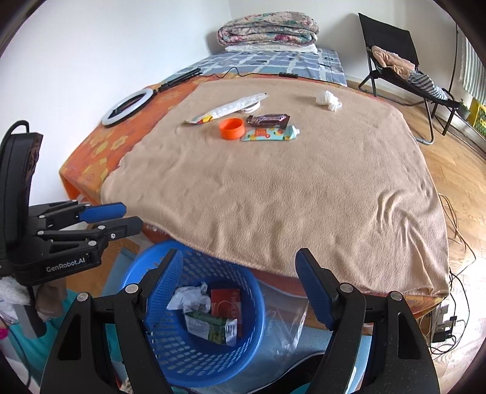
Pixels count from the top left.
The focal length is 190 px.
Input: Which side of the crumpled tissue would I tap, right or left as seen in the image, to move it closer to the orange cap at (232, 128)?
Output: right
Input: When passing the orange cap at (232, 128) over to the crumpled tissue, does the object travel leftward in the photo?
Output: no
